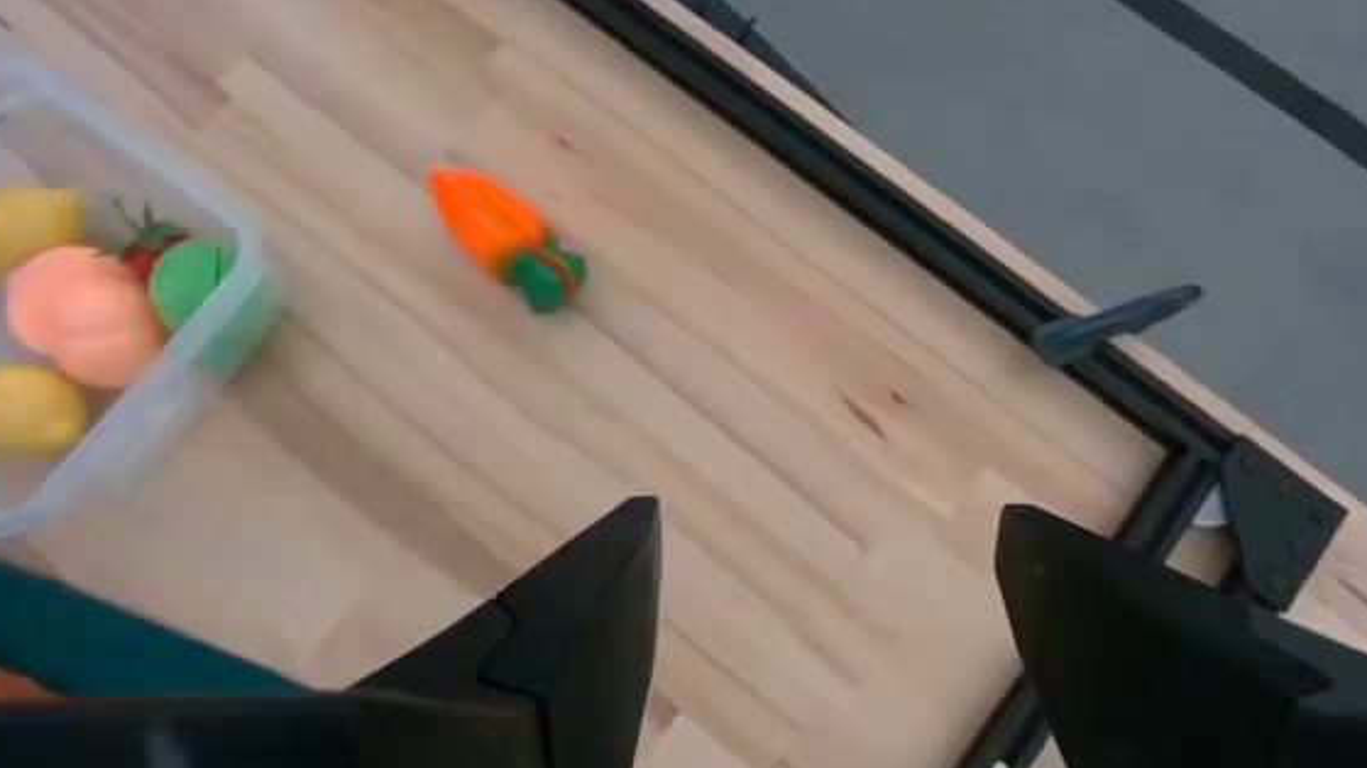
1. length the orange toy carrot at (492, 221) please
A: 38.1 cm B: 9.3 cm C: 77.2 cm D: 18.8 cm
B
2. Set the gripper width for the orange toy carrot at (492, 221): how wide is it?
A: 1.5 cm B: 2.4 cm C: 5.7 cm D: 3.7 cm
D
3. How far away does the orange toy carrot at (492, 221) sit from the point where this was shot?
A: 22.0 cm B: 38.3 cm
B
